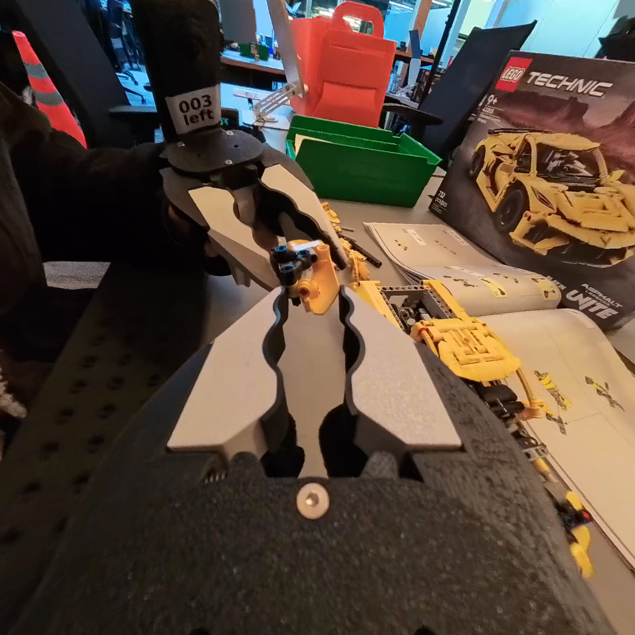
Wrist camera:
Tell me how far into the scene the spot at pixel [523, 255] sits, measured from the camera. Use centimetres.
44.3 centimetres
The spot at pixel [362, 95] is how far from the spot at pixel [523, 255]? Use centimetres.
82.0 centimetres
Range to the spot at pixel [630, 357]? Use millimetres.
348 millimetres
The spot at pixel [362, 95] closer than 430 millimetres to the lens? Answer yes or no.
No
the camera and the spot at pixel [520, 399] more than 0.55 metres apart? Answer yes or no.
No
